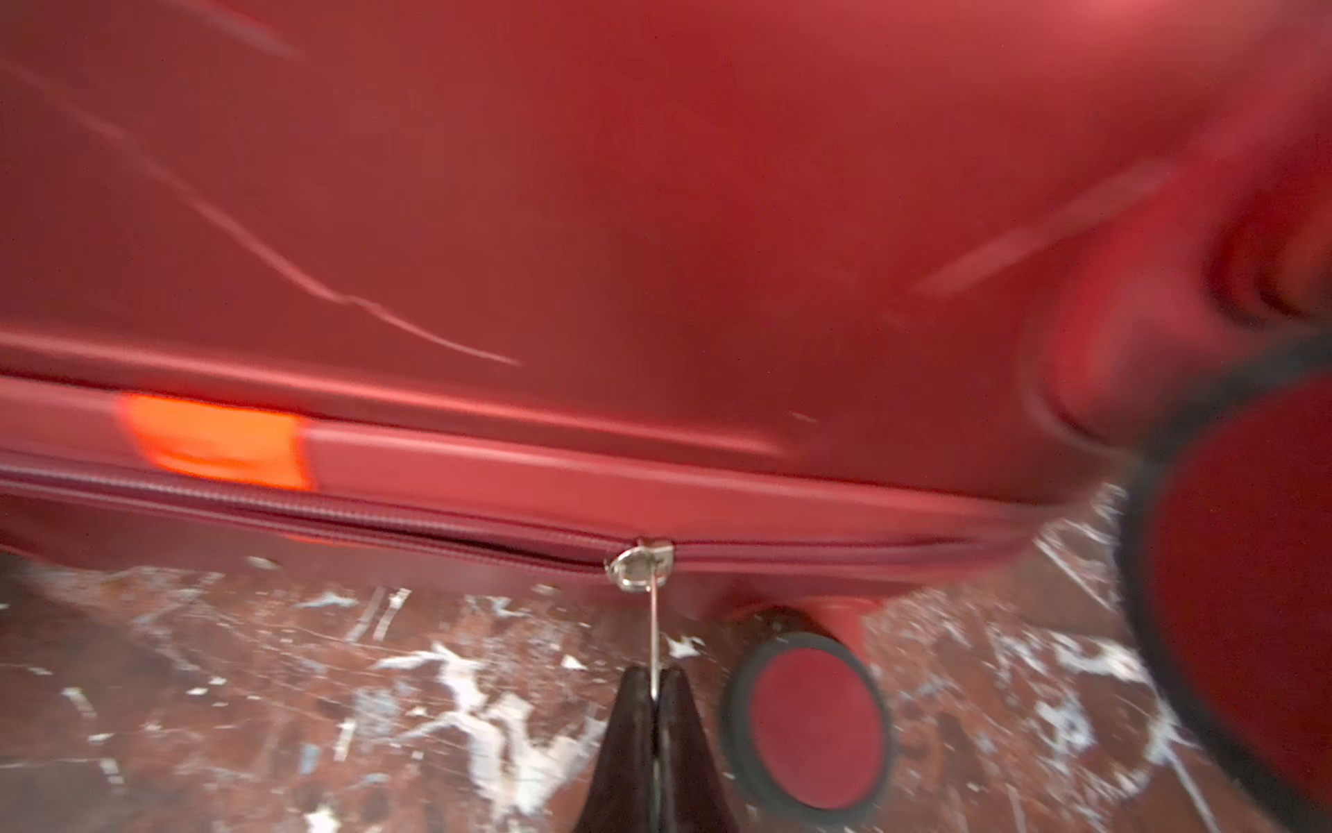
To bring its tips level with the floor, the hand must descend 121 mm.
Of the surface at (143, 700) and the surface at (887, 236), the surface at (887, 236) is higher.
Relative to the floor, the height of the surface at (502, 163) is 197 mm.
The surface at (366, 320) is 175 mm above the floor.
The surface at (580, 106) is 204 mm above the floor.
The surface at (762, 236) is 195 mm above the floor.
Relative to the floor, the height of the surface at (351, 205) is 190 mm.
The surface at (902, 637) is 0 mm above the floor.
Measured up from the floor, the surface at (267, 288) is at 177 mm.
